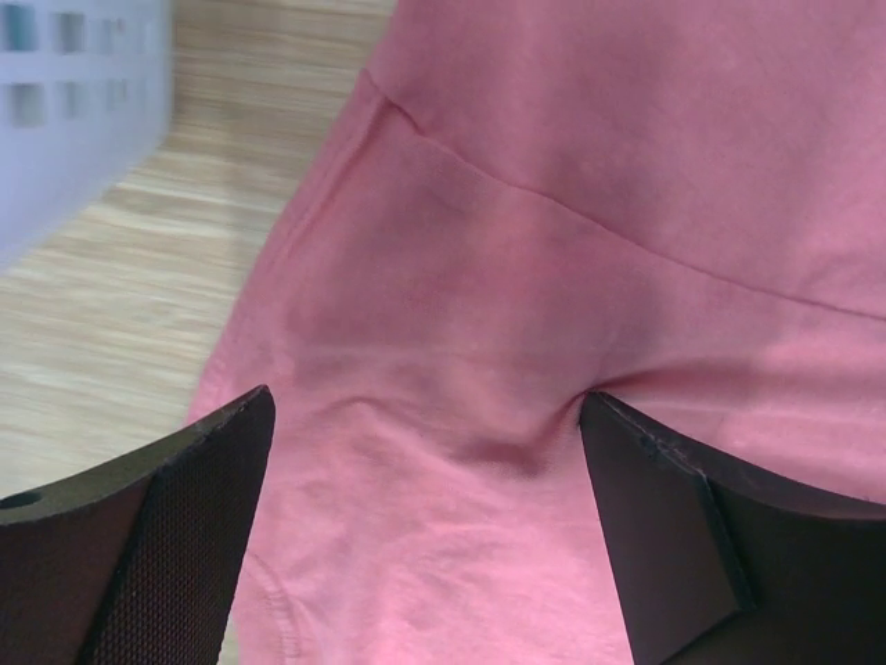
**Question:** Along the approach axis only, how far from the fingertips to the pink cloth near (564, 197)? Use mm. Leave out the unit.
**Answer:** 30

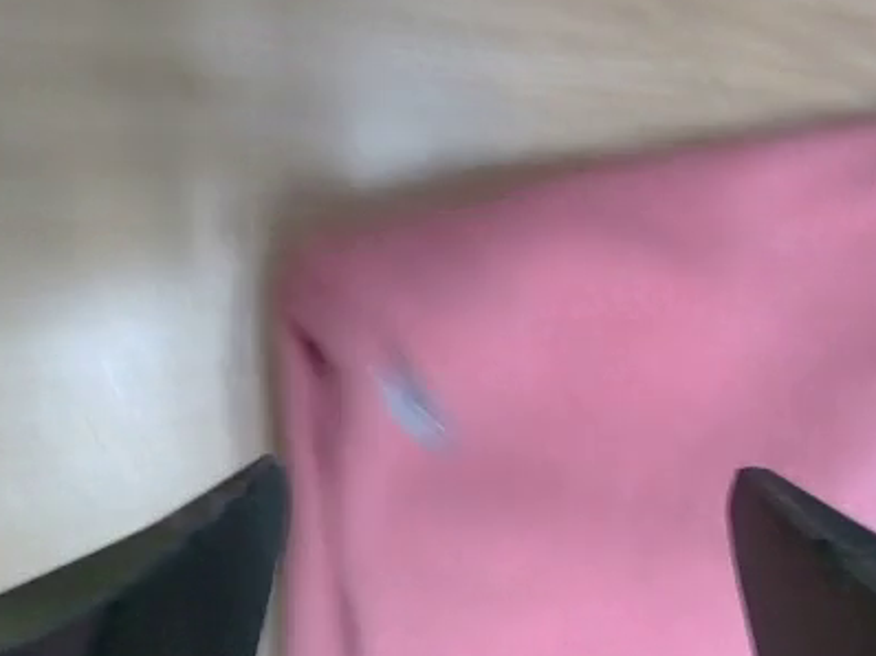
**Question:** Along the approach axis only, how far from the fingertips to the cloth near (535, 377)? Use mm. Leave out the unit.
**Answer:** 52

